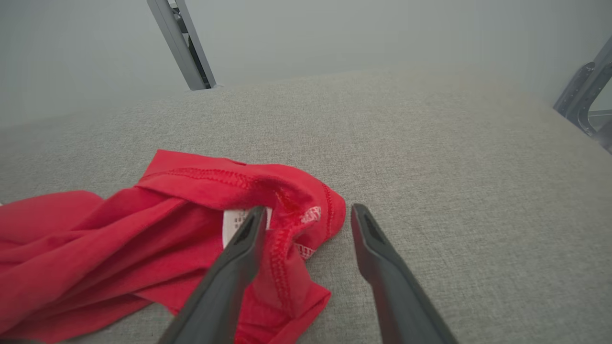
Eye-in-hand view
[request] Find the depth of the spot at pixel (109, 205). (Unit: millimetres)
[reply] 107mm
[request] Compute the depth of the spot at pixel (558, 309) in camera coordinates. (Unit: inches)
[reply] 4.6in
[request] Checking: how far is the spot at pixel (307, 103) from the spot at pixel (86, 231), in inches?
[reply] 8.9in
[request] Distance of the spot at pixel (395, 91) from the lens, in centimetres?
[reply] 27.2cm
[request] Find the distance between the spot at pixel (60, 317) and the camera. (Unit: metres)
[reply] 0.118m
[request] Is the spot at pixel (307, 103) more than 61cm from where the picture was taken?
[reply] nope
